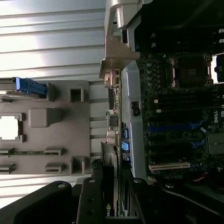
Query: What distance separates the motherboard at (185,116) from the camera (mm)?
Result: 404 mm
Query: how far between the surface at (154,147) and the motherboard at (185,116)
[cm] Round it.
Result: 9 cm
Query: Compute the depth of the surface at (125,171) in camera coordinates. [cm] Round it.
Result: 13 cm
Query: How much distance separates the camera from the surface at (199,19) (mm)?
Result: 367 mm
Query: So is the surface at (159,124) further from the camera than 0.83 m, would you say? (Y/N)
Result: N
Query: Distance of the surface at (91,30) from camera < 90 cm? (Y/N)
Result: Y
